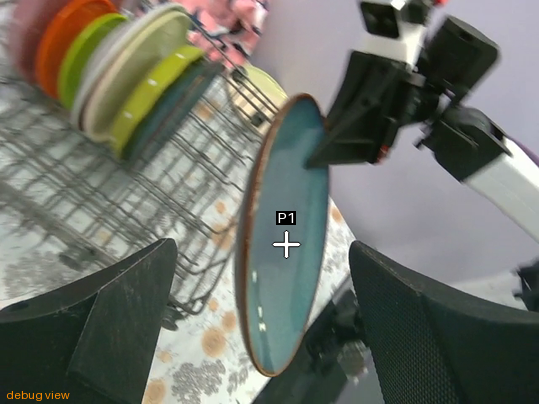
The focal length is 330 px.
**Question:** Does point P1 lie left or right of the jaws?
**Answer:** Right

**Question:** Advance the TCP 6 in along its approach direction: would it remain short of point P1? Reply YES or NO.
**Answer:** NO

